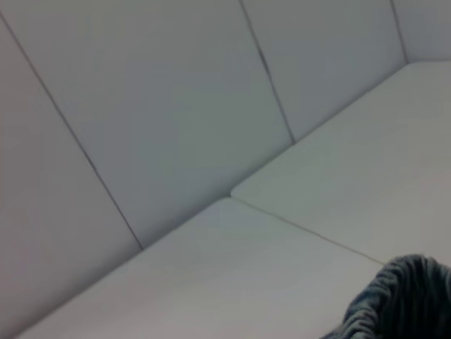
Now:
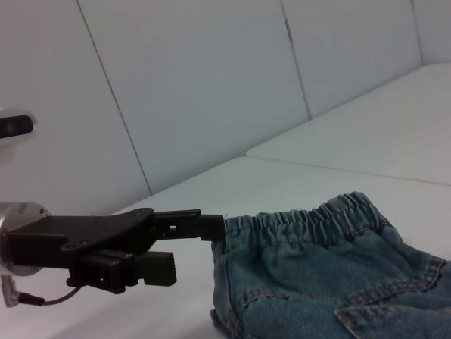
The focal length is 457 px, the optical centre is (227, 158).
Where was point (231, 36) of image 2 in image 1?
[204, 75]
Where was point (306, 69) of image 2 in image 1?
[285, 93]
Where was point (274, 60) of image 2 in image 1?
[251, 90]
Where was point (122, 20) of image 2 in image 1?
[86, 83]
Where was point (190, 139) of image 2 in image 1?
[172, 187]
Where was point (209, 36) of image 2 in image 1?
[181, 80]
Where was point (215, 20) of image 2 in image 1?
[185, 63]
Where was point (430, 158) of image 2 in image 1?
[412, 235]
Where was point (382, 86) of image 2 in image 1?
[365, 94]
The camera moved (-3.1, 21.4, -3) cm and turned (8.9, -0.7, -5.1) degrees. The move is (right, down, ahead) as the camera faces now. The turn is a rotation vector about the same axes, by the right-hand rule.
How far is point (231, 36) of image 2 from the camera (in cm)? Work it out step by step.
Same point in image 1: (204, 75)
Lens distortion: small
Without the rotation = (204, 75) rotated by (-8.9, 0.7, 5.1) degrees = (214, 145)
Parallax in y = 145 - 36 = 109 px
Pixels from centre = 145 - 158 = -13 px
Depth = (focal length * move down - pixels from centre * move ahead) / parallax = (457 * 21.4 - (-13) * (-3)) / 109 = (9779.8 - 39) / 109 = 9740.8 / 109 = 89.4 cm
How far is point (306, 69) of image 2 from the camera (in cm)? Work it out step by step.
Same point in image 1: (285, 93)
Lens distortion: small
Without the rotation = (285, 93) rotated by (-8.9, 0.7, 5.1) degrees = (293, 170)
Parallax in y = 170 - 69 = 101 px
Pixels from centre = 170 - 158 = 12 px
Depth = (focal length * move down - pixels from centre * move ahead) / parallax = (457 * 21.4 - 12 * (-3)) / 101 = (9779.8 - (-36)) / 101 = 9815.8 / 101 = 97.2 cm
